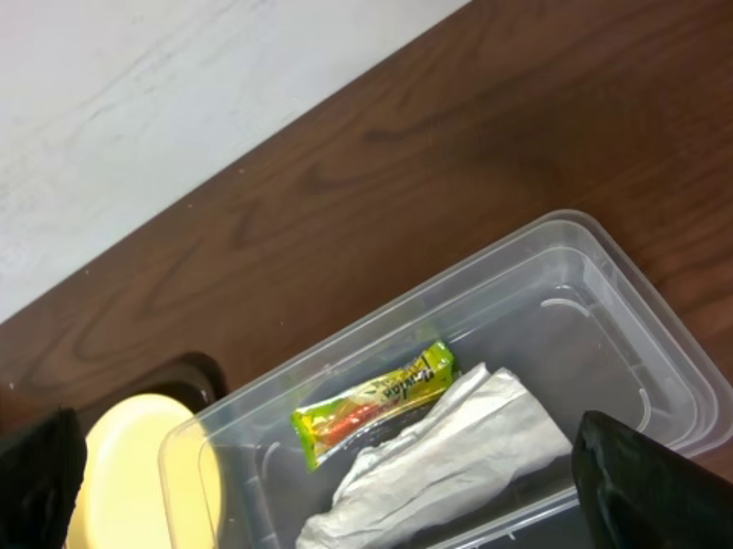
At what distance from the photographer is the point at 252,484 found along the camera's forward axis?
0.405 meters

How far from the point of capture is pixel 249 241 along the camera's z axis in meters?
0.491

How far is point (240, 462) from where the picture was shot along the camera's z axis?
1.350ft

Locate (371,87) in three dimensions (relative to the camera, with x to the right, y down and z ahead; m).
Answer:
(0.004, -0.184, 0.488)

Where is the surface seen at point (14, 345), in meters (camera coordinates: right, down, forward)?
(-0.451, 0.091, 0.593)

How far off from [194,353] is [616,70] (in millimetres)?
439

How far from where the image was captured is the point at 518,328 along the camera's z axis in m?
0.363

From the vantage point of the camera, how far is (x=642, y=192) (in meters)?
0.365

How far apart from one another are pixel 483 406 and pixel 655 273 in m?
0.145

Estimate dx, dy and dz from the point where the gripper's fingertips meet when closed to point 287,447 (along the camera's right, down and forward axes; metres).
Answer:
(-0.057, 0.108, 0.310)

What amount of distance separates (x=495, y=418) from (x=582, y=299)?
10.2 cm

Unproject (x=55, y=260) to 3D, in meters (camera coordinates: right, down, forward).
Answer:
(-0.370, -0.017, 0.557)

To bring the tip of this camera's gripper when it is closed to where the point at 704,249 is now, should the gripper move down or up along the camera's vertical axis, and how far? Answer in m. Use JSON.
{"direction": "up", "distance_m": 0.051}

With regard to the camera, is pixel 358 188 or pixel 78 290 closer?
pixel 358 188

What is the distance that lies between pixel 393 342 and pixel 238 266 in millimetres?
198

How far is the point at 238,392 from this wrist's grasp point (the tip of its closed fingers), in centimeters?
27.1

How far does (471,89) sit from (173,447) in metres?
0.395

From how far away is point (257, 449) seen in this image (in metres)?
0.413

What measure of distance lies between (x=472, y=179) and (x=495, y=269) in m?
0.114

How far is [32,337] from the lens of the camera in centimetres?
58.2

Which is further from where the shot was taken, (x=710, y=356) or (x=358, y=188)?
(x=358, y=188)

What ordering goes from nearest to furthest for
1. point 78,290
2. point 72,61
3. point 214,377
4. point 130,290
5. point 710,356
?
point 710,356 < point 72,61 < point 214,377 < point 130,290 < point 78,290

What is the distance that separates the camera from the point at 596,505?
0.298 feet

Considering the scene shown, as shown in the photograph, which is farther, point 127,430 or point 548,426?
point 127,430

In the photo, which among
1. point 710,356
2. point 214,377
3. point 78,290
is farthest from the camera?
point 78,290

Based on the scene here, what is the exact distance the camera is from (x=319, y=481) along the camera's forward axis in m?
0.385

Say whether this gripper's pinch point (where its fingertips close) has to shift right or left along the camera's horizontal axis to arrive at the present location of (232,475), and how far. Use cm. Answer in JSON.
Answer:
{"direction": "left", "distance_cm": 10.4}
